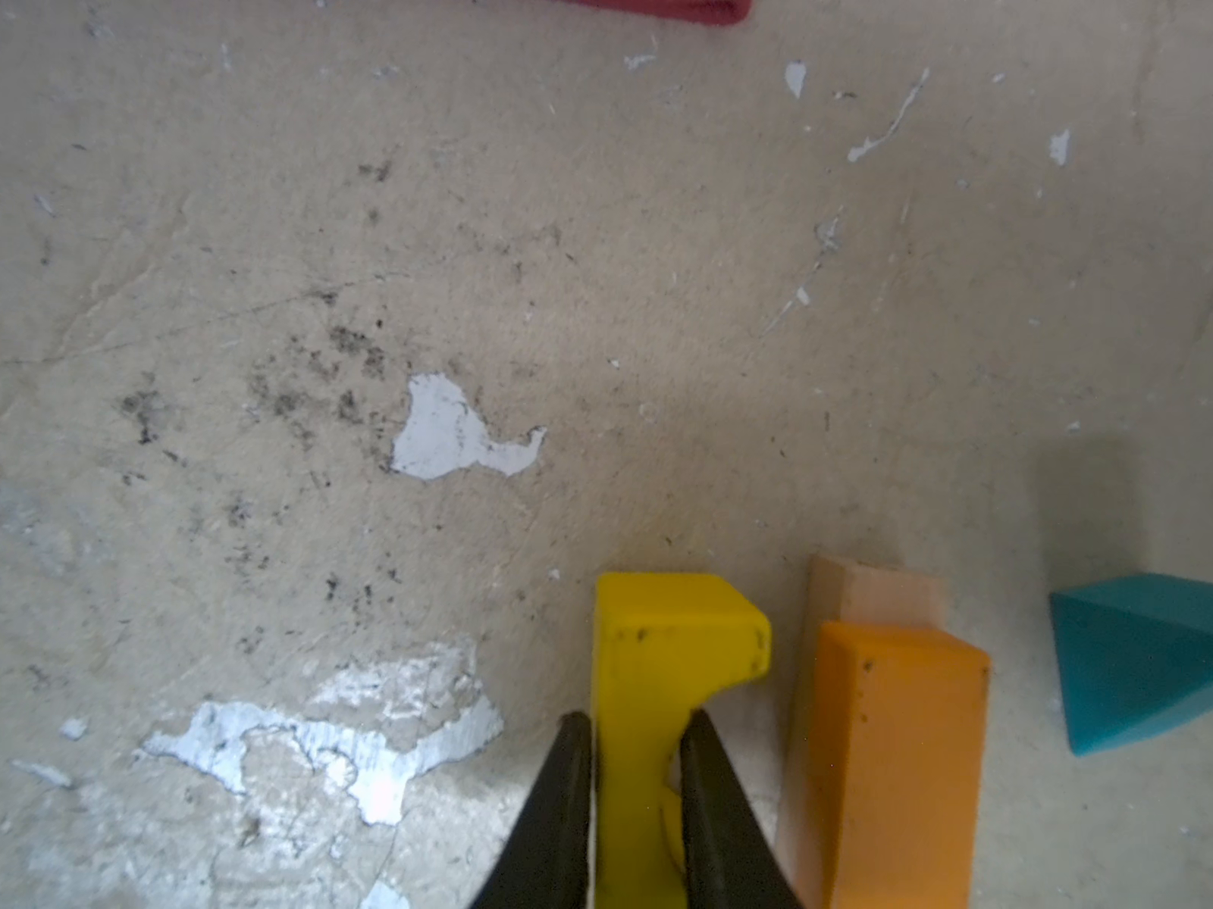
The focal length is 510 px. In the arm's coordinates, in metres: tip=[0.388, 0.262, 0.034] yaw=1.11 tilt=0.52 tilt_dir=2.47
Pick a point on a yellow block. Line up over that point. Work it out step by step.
Yellow block: pixel (679, 645)
Going straight down, the gripper lands at: (624, 744)
Error right in the picture: about 0.008 m
Error up in the picture: about 0.020 m
Picture right, in the arm's axes = (cos(yaw), sin(yaw)) = (cos(1.11), sin(1.11)) = (0.445, 0.896)
Picture up, in the arm's axes = (-sin(yaw), cos(yaw)) = (-0.896, 0.445)
Move = error right * picture right + error up * picture up = 0.008 * (0.445, 0.896) + 0.020 * (-0.896, 0.445) = (-0.014, 0.016) m
Target = tip + move = (0.388, 0.262) + (-0.014, 0.016) = (0.374, 0.278) m
Distance to move = sqrt((-0.014)^2 + 0.016^2) = 0.021 m
Already lined up (within 0.02 m)? 0.021 >= 0.02, so no
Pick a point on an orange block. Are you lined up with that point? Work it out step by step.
Orange block: pixel (895, 748)
Going straight down, the gripper lands at: (624, 744)
Error right in the picture: about 0.049 m
Error up in the picture: about 0.000 m
Picture right, in the arm's axes = (cos(yaw), sin(yaw)) = (cos(1.11), sin(1.11)) = (0.445, 0.896)
Picture up, in the arm's axes = (-sin(yaw), cos(yaw)) = (-0.896, 0.445)
Move = error right * picture right + error up * picture up = 0.049 * (0.445, 0.896) + 0.000 * (-0.896, 0.445) = (0.022, 0.044) m
Target = tip + move = (0.388, 0.262) + (0.022, 0.044) = (0.410, 0.306) m
Distance to move = sqrt(0.022^2 + 0.044^2) = 0.049 m
Lined up (within 0.02 m)? 0.049 >= 0.02, so no
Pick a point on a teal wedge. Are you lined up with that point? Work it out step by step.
Teal wedge: pixel (1164, 668)
Going straight down, the gripper lands at: (624, 744)
Error right in the picture: about 0.113 m
Error up in the picture: about 0.008 m
Picture right, in the arm's axes = (cos(yaw), sin(yaw)) = (cos(1.11), sin(1.11)) = (0.445, 0.896)
Picture up, in the arm's axes = (-sin(yaw), cos(yaw)) = (-0.896, 0.445)
Move = error right * picture right + error up * picture up = 0.113 * (0.445, 0.896) + 0.008 * (-0.896, 0.445) = (0.043, 0.105) m
Target = tip + move = (0.388, 0.262) + (0.043, 0.105) = (0.431, 0.367) m
Distance to move = sqrt(0.043^2 + 0.105^2) = 0.113 m
Lined up (within 0.02 m)? 0.113 >= 0.02, so no
